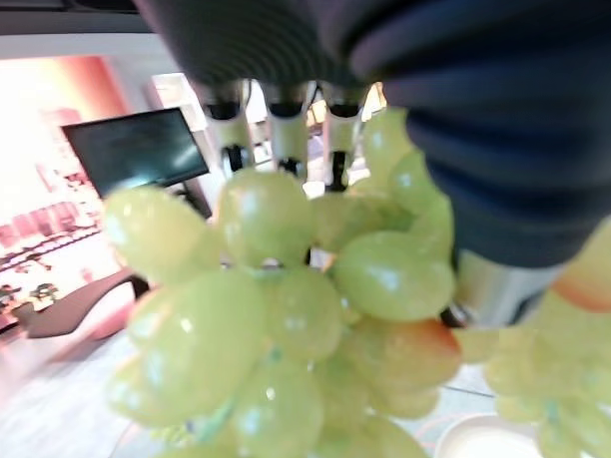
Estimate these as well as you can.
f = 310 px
* **the surface at (321, 224) distance from lens:** 3.7 inches
* **farther item, the surface at (174, 316) vs the surface at (412, 161):** the surface at (412, 161)
* **the surface at (412, 161) ↔ the surface at (428, 412) distance:** 3.1 inches
* **nearer the camera, the surface at (428, 412) or the surface at (497, 256):** the surface at (497, 256)
* **measured distance the surface at (497, 256) to the surface at (392, 415):** 2.5 inches
* **the surface at (174, 316) to the surface at (159, 216) straight line:** 1.0 inches
* **camera range to the surface at (159, 216):** 3.0 inches
